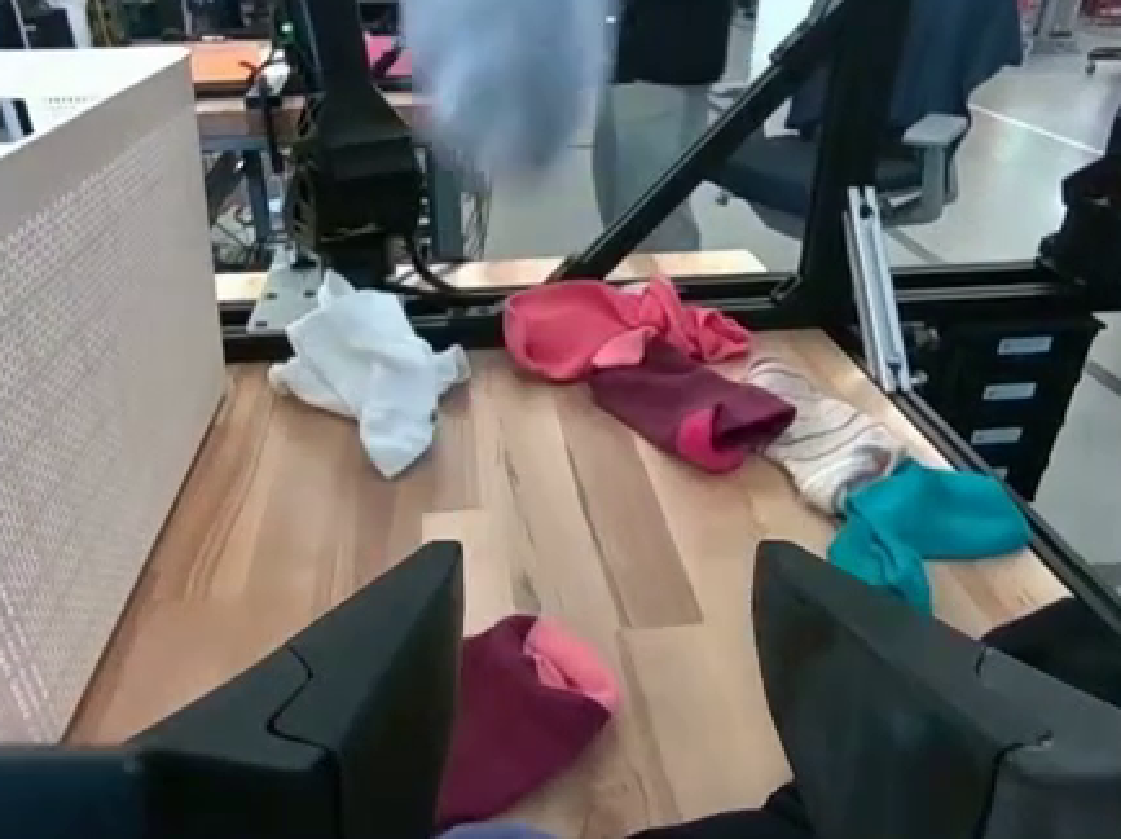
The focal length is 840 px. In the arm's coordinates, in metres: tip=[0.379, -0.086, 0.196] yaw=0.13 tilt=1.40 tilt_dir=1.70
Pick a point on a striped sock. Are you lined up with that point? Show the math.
Striped sock: at (827, 436)
Where the gripper would land if it went straight down: below the image
Error right in the image ≈ 0.159 m
Error up in the image ≈ 0.355 m
Image right, in the arm's axes = (cos(yaw), sin(yaw)) = (cos(0.13), sin(0.13)) = (0.992, 0.130)
Image up, in the arm's axes = (-sin(yaw), cos(yaw)) = (-0.130, 0.992)
Move = error right · image right + error up · image up = 0.159 · (0.992, 0.130) + 0.355 · (-0.130, 0.992) = (0.112, 0.373) m
Target = tip + move = (0.379, -0.086) + (0.112, 0.373) = (0.491, 0.287) m
Length of the move = √(0.112² + 0.373²) = 0.389 m
Lined up (within 0.02 m)? 0.389 ≥ 0.02, so no
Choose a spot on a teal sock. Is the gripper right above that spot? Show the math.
Teal sock: at (925, 519)
Where the gripper would land if it went straight down: below the image
Error right in the image ≈ 0.184 m
Error up in the image ≈ 0.266 m
Image right, in the arm's axes = (cos(yaw), sin(yaw)) = (cos(0.13), sin(0.13)) = (0.992, 0.130)
Image up, in the arm's axes = (-sin(yaw), cos(yaw)) = (-0.130, 0.992)
Move = error right · image right + error up · image up = 0.184 · (0.992, 0.130) + 0.266 · (-0.130, 0.992) = (0.148, 0.288) m
Target = tip + move = (0.379, -0.086) + (0.148, 0.288) = (0.527, 0.202) m
Length of the move = √(0.148² + 0.288²) = 0.324 m
Lined up (within 0.02 m)? 0.324 ≥ 0.02, so no
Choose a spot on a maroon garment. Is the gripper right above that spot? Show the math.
Maroon garment: at (516, 710)
Where the gripper would land if it went straight down: below the image
Error right in the image ≈ -0.023 m
Error up in the image ≈ 0.154 m
Image right, in the arm's axes = (cos(yaw), sin(yaw)) = (cos(0.13), sin(0.13)) = (0.992, 0.130)
Image up, in the arm's axes = (-sin(yaw), cos(yaw)) = (-0.130, 0.992)
Move = error right · image right + error up · image up = -0.023 · (0.992, 0.130) + 0.154 · (-0.130, 0.992) = (-0.043, 0.150) m
Target = tip + move = (0.379, -0.086) + (-0.043, 0.150) = (0.336, 0.064) m
Length of the move = √((-0.043)² + 0.150²) = 0.156 m
Lined up (within 0.02 m)? 0.156 ≥ 0.02, so no
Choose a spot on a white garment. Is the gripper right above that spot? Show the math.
White garment: at (368, 374)
Where the gripper would land if it went straight down: below the image
Error right in the image ≈ -0.123 m
Error up in the image ≈ 0.402 m
Image right, in the arm's axes = (cos(yaw), sin(yaw)) = (cos(0.13), sin(0.13)) = (0.992, 0.130)
Image up, in the arm's axes = (-sin(yaw), cos(yaw)) = (-0.130, 0.992)
Move = error right · image right + error up · image up = -0.123 · (0.992, 0.130) + 0.402 · (-0.130, 0.992) = (-0.174, 0.383) m
Target = tip + move = (0.379, -0.086) + (-0.174, 0.383) = (0.205, 0.297) m
Length of the move = √((-0.174)² + 0.383²) = 0.421 m
Lined up (within 0.02 m)? 0.421 ≥ 0.02, so no
